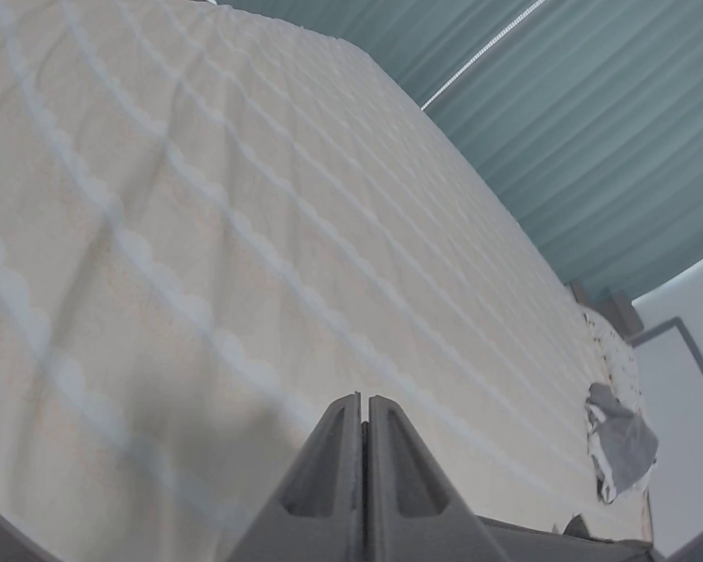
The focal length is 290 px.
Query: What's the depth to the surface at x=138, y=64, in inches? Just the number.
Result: 8.3
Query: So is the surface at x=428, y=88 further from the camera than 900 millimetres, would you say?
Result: yes
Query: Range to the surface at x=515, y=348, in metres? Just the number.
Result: 0.451
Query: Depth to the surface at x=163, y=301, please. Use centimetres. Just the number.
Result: 15.6
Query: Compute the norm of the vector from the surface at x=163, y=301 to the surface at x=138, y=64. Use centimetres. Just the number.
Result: 25.8
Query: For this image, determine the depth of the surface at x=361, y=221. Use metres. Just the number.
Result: 0.331
